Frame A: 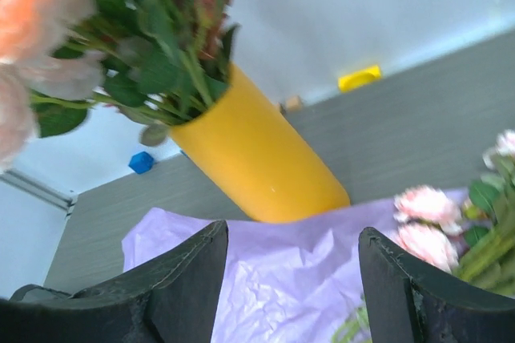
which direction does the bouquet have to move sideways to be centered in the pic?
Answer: Right
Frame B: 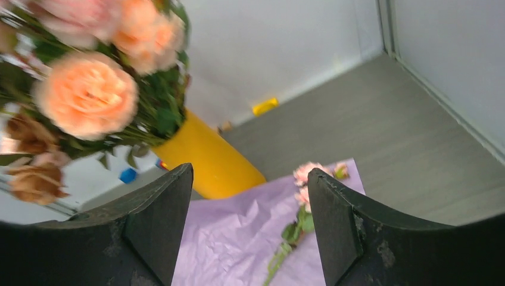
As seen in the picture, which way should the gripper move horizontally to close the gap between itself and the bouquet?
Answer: Left
